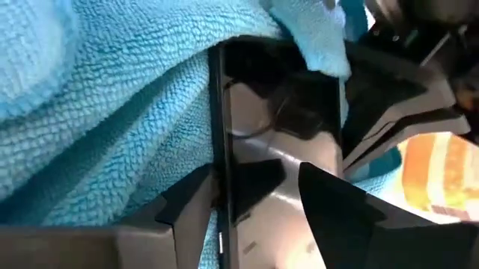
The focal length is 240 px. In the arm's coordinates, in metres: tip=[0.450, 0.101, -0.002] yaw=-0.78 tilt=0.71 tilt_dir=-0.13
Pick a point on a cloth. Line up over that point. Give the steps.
Cloth: pixel (105, 131)
Where the gripper would land: (261, 175)
Gap right in the picture ~ -0.062 m
Gap up in the picture ~ 0.017 m
Picture right, in the arm's axes = (cos(yaw), sin(yaw)) = (cos(-0.78), sin(-0.78)) = (0.711, -0.703)
Picture up, in the arm's axes = (-sin(yaw), cos(yaw)) = (0.703, 0.711)
Move = gap right * picture right + gap up * picture up = -0.062 * (0.711, -0.703) + 0.017 * (0.703, 0.711) = (-0.032, 0.056) m
Goal = tip + move = (0.450, 0.101) + (-0.032, 0.056) = (0.418, 0.157) m
Length of the move = sqrt((-0.032)**2 + 0.056**2) = 0.064 m
Lined up before the move (within 0.02 m)? 0.064 >= 0.02, so no
